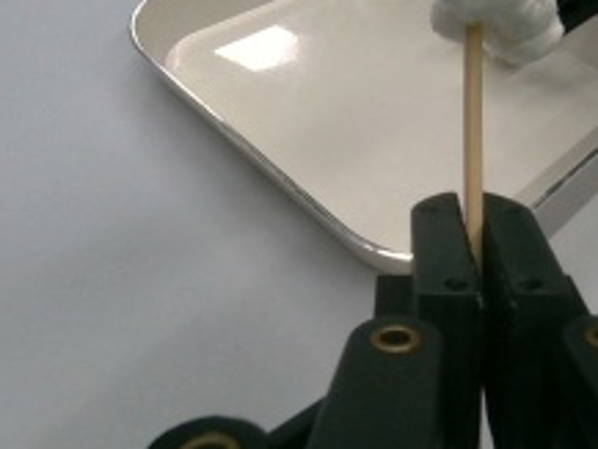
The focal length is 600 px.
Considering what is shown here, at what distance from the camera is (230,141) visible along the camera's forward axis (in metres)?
0.18

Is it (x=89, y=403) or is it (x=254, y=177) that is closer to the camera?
(x=89, y=403)

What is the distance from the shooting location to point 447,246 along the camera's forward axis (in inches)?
3.34

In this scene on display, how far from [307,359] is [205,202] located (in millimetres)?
59

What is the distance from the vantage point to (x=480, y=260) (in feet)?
0.29

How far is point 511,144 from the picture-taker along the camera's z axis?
0.647 ft

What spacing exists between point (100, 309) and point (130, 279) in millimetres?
11

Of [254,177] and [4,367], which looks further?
[254,177]

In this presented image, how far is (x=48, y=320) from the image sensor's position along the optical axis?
0.527ft

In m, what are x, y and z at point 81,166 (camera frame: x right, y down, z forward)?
(-0.064, -0.018, 0.193)

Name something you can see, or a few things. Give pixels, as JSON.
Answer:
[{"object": "thin wooden stick", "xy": [475, 86]}]

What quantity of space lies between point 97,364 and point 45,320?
0.063 feet

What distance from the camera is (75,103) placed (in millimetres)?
211

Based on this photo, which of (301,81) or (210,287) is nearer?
(210,287)

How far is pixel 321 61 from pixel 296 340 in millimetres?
113

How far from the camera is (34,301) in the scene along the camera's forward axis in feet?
0.54

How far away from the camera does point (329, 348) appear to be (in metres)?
0.15

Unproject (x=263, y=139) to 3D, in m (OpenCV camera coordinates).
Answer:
(-0.011, -0.028, 0.198)
